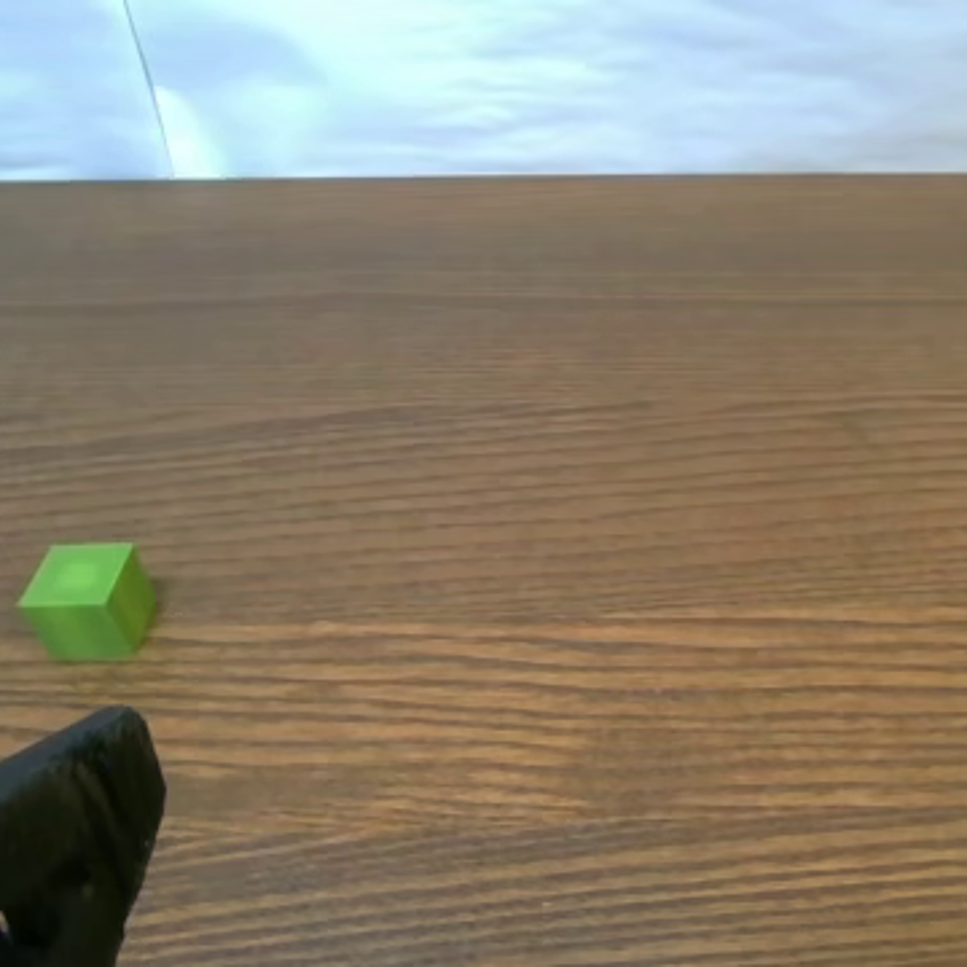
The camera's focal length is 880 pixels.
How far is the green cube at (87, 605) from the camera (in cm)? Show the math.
Physical size ≈ 3.7 cm
Opposite edges: (87, 543), (87, 659)
Size in the image = 659 - 543 = 116 px
Depth = focal length * physical size / size in the image = 880 * 3.7 / 116 = 28.1 cm
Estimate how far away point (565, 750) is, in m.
0.254
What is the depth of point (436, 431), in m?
0.370
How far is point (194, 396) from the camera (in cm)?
39.0
